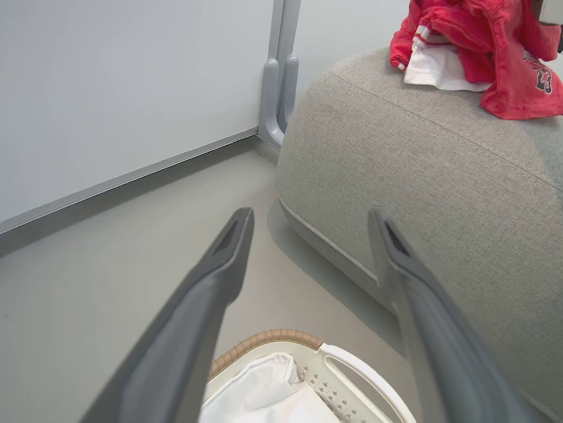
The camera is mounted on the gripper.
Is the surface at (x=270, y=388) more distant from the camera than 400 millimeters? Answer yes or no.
No
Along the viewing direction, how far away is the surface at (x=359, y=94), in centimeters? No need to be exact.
Roughly 33 centimeters
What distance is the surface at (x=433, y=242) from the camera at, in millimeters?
Roughly 305 millimeters
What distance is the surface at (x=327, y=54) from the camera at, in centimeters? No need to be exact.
Roughly 73 centimeters
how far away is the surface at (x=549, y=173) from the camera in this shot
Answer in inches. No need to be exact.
Roughly 10 inches
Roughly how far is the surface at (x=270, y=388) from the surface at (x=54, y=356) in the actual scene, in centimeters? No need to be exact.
Roughly 29 centimeters
